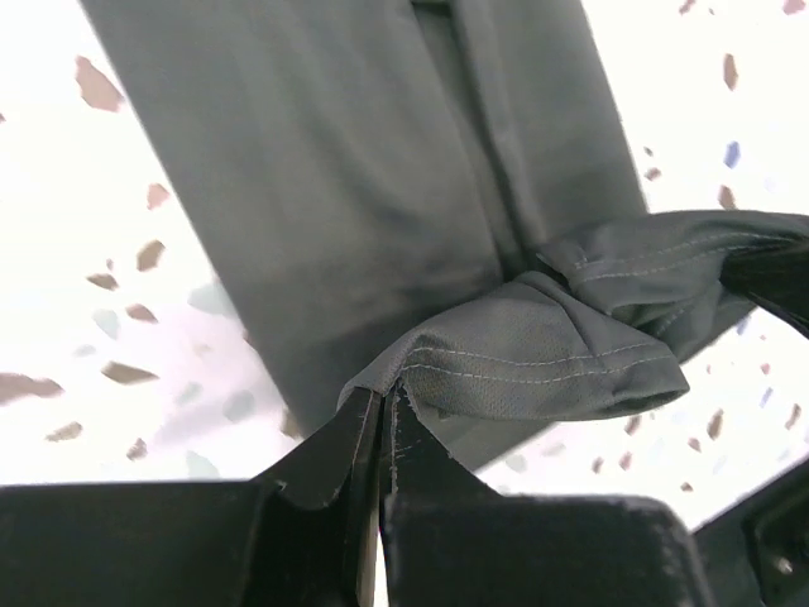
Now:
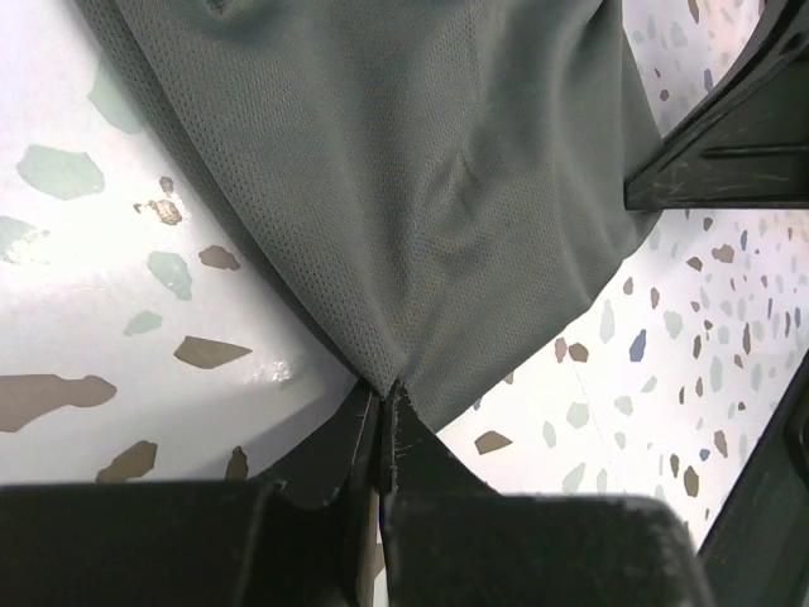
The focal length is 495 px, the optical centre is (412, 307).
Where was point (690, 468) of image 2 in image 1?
hidden
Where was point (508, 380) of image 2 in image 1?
hidden
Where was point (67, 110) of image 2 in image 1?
[50, 217]
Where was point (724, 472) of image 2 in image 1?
hidden
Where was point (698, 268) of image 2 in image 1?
hidden
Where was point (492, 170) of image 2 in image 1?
[385, 259]
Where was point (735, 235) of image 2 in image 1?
hidden
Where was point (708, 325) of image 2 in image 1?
hidden
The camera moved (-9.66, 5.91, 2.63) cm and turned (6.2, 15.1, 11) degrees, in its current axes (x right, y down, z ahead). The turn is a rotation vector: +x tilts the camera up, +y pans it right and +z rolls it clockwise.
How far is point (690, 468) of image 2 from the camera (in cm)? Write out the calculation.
Match in image 1: hidden, so can't triangulate
Estimated depth ≈ 26.5 cm
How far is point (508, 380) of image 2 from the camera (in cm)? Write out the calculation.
Match in image 1: hidden, so can't triangulate
Estimated depth ≈ 18.8 cm
